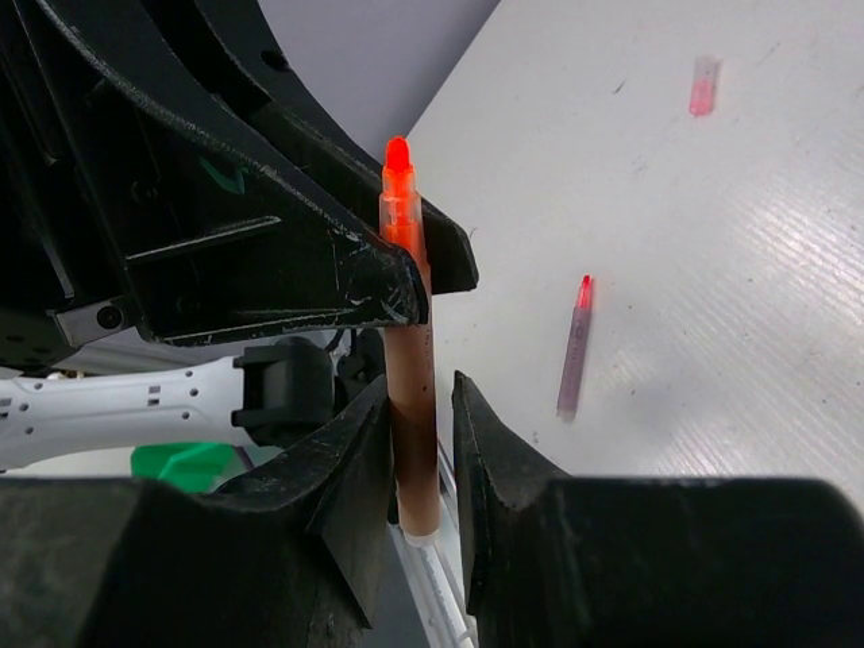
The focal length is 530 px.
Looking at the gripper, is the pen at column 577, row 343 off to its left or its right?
right
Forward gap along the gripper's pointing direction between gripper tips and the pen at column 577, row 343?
153 mm
